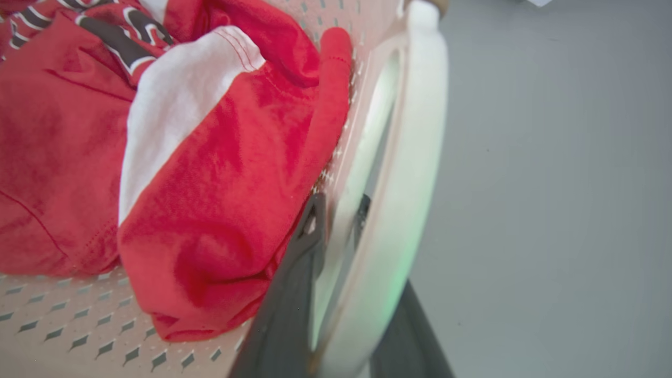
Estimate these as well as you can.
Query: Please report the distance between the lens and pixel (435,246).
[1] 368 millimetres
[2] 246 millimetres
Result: [1] 368 millimetres
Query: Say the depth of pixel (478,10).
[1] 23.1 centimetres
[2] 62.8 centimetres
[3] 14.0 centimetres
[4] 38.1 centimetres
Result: [4] 38.1 centimetres
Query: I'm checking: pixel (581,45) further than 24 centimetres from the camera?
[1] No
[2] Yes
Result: [2] Yes
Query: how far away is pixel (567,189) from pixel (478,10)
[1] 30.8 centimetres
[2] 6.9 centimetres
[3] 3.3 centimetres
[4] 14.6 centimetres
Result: [1] 30.8 centimetres
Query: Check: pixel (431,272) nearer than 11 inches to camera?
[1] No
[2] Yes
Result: [1] No
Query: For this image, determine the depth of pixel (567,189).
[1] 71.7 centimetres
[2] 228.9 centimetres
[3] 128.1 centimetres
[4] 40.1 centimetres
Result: [4] 40.1 centimetres
